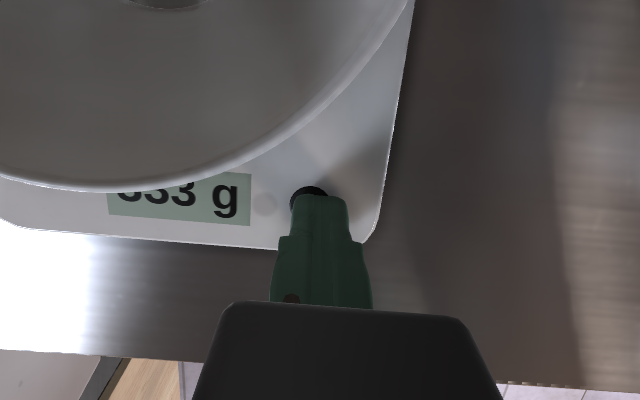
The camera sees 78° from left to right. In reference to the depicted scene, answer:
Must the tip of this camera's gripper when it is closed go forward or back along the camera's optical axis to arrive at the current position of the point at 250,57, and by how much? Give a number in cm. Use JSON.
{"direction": "back", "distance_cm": 5.2}

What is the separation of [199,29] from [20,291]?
17.6cm

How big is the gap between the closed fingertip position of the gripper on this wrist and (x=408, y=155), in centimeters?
4.8

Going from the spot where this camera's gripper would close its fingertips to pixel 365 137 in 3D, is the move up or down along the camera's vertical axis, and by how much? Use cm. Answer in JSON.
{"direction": "up", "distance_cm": 3.0}

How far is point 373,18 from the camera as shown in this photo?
0.080m

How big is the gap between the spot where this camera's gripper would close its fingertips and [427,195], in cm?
5.4

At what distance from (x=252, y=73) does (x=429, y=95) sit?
0.085 m

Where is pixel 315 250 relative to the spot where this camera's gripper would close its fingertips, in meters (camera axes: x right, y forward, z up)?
(-0.001, -0.044, -0.010)

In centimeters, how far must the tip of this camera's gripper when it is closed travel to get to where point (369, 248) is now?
4.2

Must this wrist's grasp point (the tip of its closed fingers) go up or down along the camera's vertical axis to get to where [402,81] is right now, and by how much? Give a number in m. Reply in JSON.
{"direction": "up", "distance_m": 0.055}

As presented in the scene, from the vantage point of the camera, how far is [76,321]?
0.705 feet

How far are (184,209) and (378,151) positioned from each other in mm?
85

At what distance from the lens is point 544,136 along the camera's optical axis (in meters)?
0.174

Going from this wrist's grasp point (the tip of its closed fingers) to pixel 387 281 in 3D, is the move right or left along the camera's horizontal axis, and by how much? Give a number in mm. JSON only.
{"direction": "right", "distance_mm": 35}

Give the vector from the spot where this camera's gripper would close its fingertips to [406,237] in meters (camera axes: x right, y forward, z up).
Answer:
(0.043, 0.026, -0.013)

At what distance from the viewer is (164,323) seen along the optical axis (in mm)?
215

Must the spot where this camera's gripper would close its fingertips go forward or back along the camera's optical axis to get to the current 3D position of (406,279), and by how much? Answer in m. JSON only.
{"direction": "forward", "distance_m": 0.035}

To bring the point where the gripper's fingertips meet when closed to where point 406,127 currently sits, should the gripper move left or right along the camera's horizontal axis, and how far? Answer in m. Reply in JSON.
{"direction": "right", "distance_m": 0.038}

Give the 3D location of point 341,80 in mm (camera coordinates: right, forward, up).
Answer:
(4, 81, 24)

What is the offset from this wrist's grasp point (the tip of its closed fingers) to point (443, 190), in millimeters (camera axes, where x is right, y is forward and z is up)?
(58, 16, 10)
